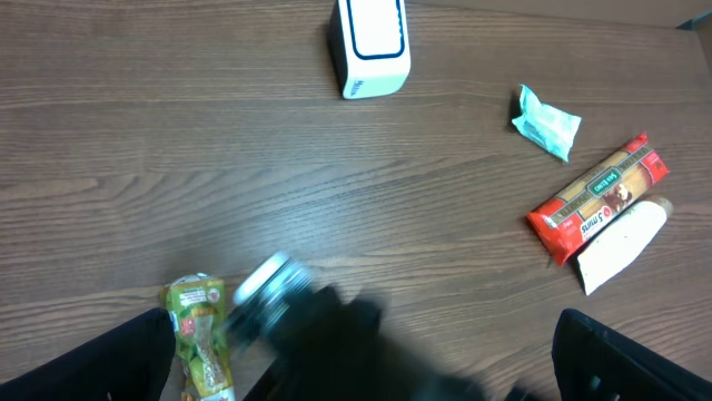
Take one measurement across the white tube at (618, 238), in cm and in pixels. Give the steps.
True size: about 6.4 cm
Edges: (607, 227), (636, 256)
Size in pixels = sqrt((636 - 607)^2 + (256 - 227)^2) = 41 px
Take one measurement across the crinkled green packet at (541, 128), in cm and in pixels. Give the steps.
True size: about 6.4 cm
Edges: (534, 142), (553, 108)
Size in pixels = sqrt((553 - 534)^2 + (142 - 108)^2) = 39 px
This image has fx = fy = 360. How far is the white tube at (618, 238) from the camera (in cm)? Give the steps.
Distance = focal length * true size / size in pixels = 360 * 6.4 / 41 = 56.2 cm
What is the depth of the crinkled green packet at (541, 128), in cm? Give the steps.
Distance = focal length * true size / size in pixels = 360 * 6.4 / 39 = 59.1 cm
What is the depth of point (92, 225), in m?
0.382
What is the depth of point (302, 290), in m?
0.242
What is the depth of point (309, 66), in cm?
49.5
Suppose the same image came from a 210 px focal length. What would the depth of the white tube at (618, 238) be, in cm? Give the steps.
Distance = focal length * true size / size in pixels = 210 * 6.4 / 41 = 32.8 cm
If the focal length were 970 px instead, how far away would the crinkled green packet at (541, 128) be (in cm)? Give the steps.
Distance = focal length * true size / size in pixels = 970 * 6.4 / 39 = 159.2 cm
